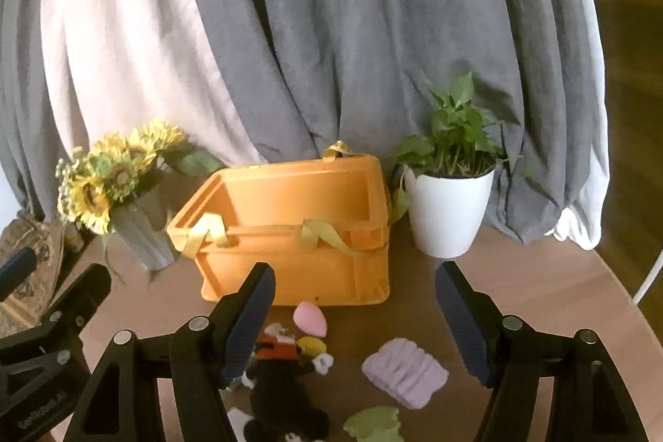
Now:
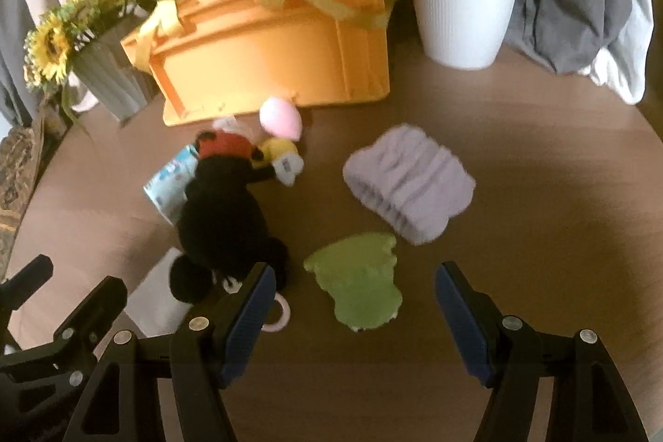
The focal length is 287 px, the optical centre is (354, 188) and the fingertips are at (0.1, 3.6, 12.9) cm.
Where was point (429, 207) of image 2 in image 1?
[419, 392]
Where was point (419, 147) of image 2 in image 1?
[413, 355]
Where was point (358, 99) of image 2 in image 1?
[366, 303]
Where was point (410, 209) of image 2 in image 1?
[407, 395]
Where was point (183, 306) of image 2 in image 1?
out of view
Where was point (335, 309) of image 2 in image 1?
out of view
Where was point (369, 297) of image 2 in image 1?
out of view
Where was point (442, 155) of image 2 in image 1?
[427, 360]
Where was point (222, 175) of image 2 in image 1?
[279, 371]
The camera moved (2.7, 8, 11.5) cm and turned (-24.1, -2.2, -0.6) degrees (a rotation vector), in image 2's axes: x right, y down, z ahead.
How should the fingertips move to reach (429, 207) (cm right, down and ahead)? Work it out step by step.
Same point in image 1: (419, 392)
Lens distortion: too large to triangulate
Depth ≈ 16.7 cm
Right of the camera = (x - centre x) × depth / focal length = (429 - 354) × 16.7 / 287 = 4.4 cm
Down from the camera = (y - centre y) × depth / focal length = (207 - 188) × 16.7 / 287 = 1.1 cm
Offset = (right, down, depth) - fingertips = (4.4, 1.1, 16.7) - (0.1, 3.6, 12.9) = (4.3, -2.5, 3.8) cm
Between the fingers? no
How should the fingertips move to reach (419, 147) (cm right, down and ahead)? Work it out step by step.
Same point in image 1: (413, 355)
Lens distortion: too large to triangulate
Depth ≈ 18.1 cm
Right of the camera ≈ 4.2 cm
Down from the camera ≈ -2.7 cm
Offset = (right, down, depth) - fingertips = (4.2, -2.7, 18.1) - (0.1, 3.6, 12.9) = (4.1, -6.3, 5.2) cm
Between the fingers? no
